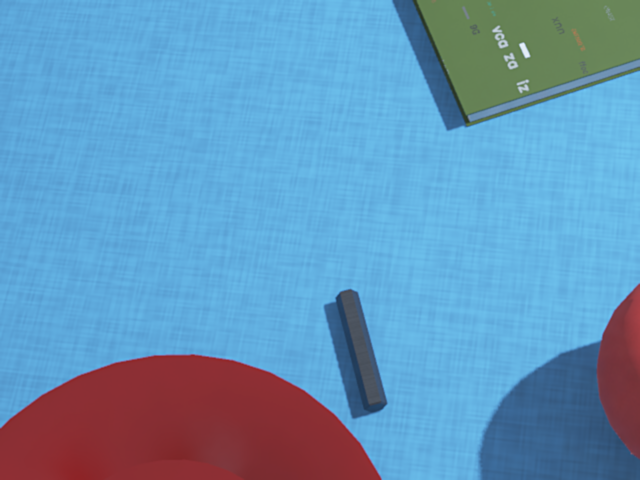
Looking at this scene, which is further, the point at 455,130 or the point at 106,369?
the point at 455,130

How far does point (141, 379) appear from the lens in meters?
0.606

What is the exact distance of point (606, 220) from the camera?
632 mm

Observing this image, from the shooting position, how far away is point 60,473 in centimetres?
59.8

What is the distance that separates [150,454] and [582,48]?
242 mm

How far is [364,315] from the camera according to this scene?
624 mm

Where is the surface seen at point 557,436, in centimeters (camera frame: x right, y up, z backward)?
(8.8, -7.3, -59.2)

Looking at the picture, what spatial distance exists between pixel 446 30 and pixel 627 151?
92 mm

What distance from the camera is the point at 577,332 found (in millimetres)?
611

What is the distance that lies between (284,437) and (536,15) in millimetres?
212

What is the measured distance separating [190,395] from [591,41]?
22.2cm

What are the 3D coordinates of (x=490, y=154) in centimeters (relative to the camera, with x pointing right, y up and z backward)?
(6.9, 3.5, -65.2)

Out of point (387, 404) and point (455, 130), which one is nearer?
point (387, 404)

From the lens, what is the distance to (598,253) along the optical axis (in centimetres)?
62.6

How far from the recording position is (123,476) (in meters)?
0.600

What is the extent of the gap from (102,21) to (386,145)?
14.4 centimetres

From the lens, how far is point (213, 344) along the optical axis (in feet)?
2.053

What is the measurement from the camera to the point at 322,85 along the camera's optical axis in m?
0.678

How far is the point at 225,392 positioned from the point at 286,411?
2.5 cm

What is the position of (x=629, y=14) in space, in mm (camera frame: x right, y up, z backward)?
(129, 94, -666)
